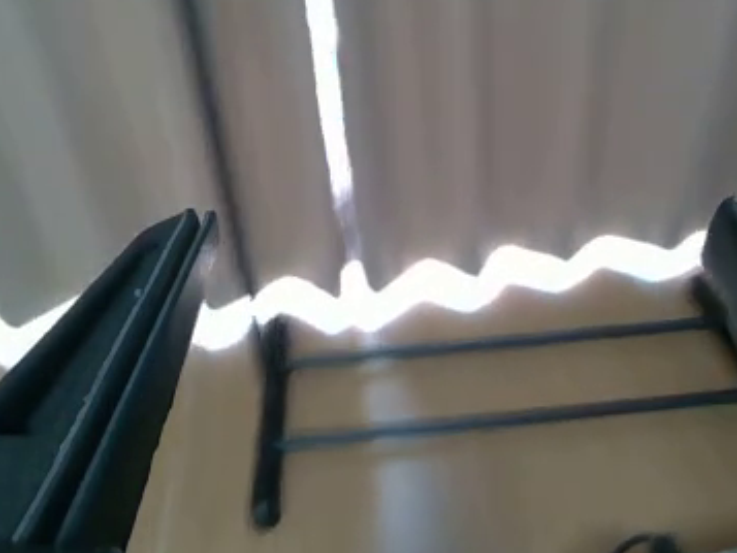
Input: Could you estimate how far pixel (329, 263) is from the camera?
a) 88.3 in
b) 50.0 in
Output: b) 50.0 in
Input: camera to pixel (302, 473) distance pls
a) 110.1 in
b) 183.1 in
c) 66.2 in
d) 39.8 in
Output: d) 39.8 in
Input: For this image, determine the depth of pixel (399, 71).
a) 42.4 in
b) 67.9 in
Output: a) 42.4 in
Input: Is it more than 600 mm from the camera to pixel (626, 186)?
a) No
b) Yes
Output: b) Yes
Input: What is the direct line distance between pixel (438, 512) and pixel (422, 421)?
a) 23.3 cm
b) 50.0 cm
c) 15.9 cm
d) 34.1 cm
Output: c) 15.9 cm
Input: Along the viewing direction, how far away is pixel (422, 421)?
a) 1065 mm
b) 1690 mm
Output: a) 1065 mm
